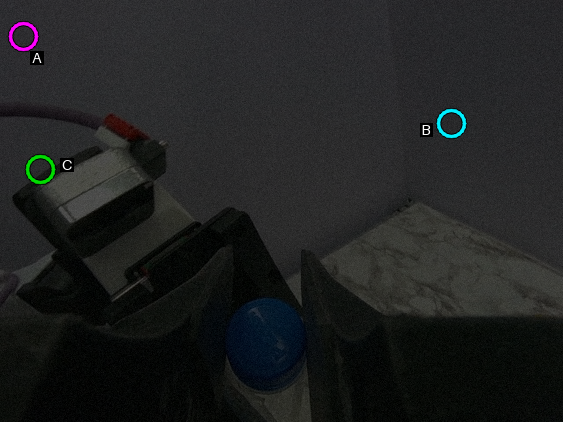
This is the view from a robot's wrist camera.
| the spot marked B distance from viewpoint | 30.1in |
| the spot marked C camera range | 22.5in |
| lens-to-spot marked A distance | 19.3in |
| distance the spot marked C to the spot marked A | 7.9in |
